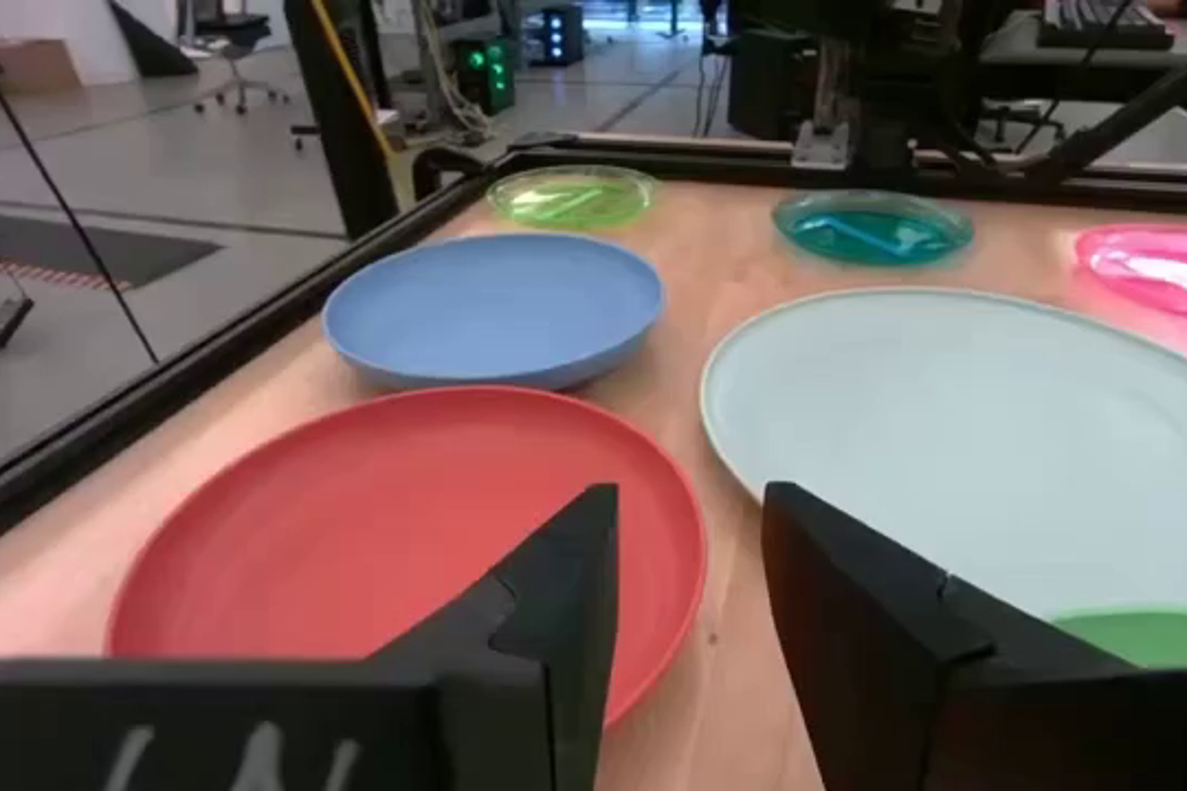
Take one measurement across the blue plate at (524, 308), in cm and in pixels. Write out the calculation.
Physical size ≈ 19.1 cm
Opposite edges: (326, 310), (660, 310)
Size in the image = 660 - 326 = 334 px
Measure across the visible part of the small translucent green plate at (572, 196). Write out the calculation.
Physical size ≈ 15.0 cm
Opposite edges: (489, 197), (653, 197)
Size in the image = 653 - 489 = 164 px
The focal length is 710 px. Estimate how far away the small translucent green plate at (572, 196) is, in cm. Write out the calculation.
Depth = focal length × physical size / size in the image = 710 × 15.0 / 164 = 64.9 cm
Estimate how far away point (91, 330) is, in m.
2.449
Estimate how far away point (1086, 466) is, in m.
0.314
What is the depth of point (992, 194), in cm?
64.5
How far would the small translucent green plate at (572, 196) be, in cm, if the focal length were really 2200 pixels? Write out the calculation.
Depth = focal length × physical size / size in the image = 2200 × 15.0 / 164 = 201.2 cm
